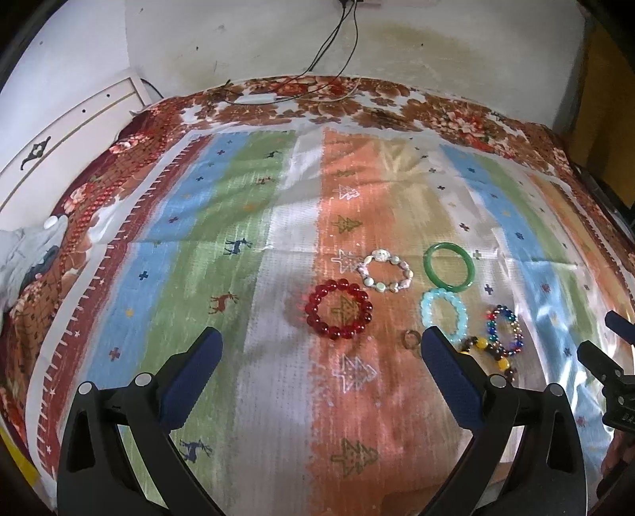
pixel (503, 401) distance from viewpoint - 51 mm
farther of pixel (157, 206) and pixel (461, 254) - pixel (157, 206)
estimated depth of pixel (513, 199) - 424 mm
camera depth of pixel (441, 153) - 515 mm
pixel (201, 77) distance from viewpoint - 701 mm
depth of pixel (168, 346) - 212 mm
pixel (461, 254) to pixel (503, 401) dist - 290 mm
